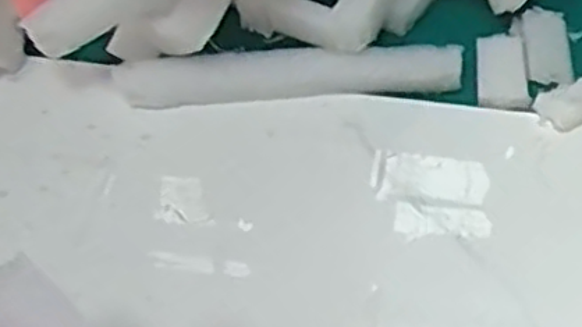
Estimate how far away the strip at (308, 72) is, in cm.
54.3
